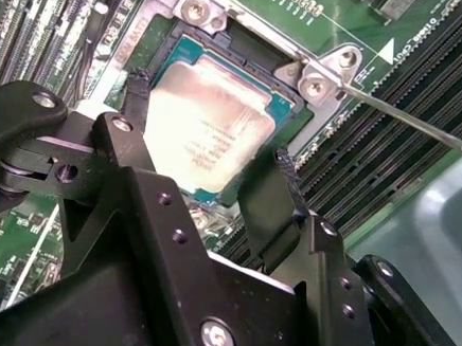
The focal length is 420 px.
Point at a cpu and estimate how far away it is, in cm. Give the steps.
Location: (205, 124)
Opposite edges: (151, 90), (255, 156)
Apparent size = sqrt((255 - 151)^2 + (156 - 90)^2) = 123 px
Real size: about 4.4 cm
Distance = focal length * real size / apparent size = 420 * 4.4 / 123 = 15.0 cm
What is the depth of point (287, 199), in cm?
12.6
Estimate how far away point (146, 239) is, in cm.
7.4
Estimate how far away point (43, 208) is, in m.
0.182
